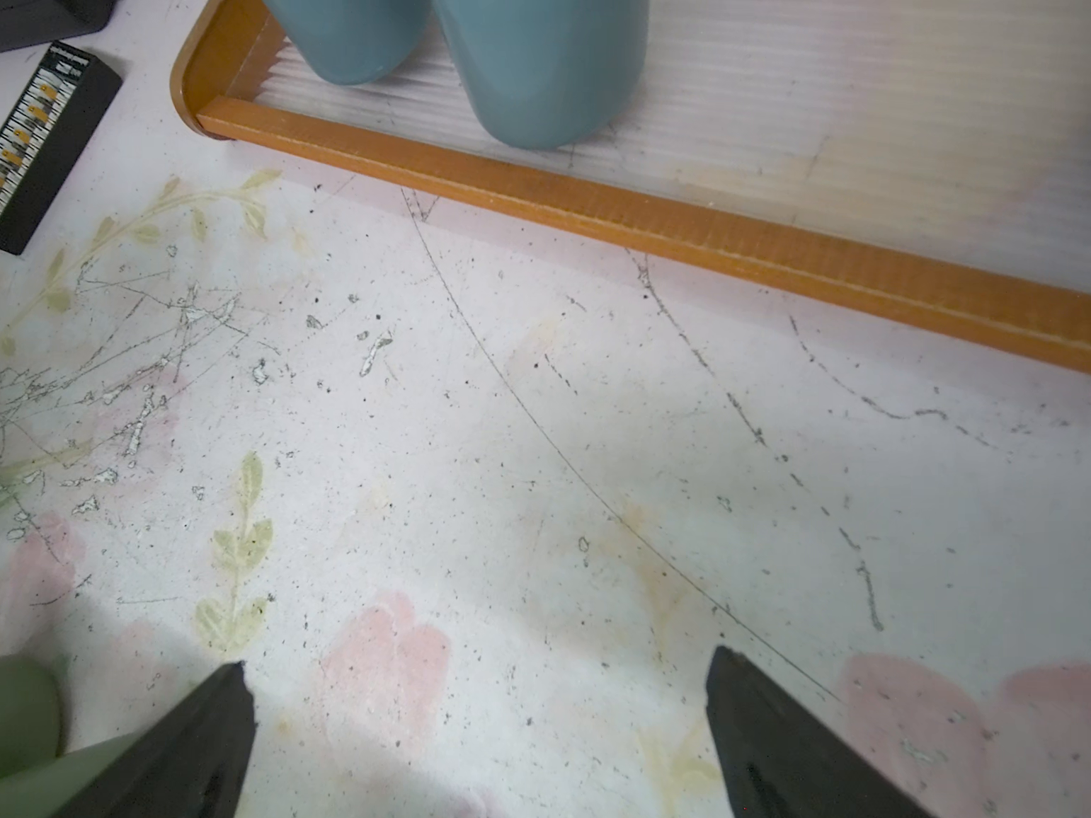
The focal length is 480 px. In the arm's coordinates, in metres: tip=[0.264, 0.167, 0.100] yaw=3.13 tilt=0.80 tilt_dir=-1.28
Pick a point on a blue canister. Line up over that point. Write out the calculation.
Blue canister: at (546, 57)
Where the gripper would land: (548, 633)
Offset right in the picture ≈ 0.018 m
Offset up in the picture ≈ 0.173 m
Picture right, in the arm's axes = (cos(yaw), sin(yaw)) = (cos(3.13), sin(3.13)) = (-1.000, 0.012)
Picture up, in the arm's axes = (-sin(yaw), cos(yaw)) = (-0.012, -1.000)
Move = offset right * picture right + offset up * picture up = 0.018 * (-1.000, 0.012) + 0.173 * (-0.012, -1.000) = (-0.020, -0.173) m
Target = tip + move = (0.264, 0.167) + (-0.020, -0.173) = (0.244, -0.006) m
Distance to move = sqrt((-0.020)^2 + (-0.173)^2) = 0.174 m
Already lined up (within 0.02 m)? 0.174 >= 0.02, so no
